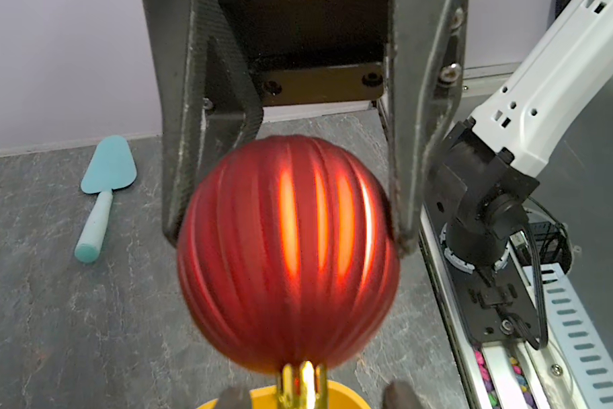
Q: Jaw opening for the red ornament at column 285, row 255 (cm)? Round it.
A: 5
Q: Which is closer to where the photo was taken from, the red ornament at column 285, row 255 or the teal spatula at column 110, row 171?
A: red ornament
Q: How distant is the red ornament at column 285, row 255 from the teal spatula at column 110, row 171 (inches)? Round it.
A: 23
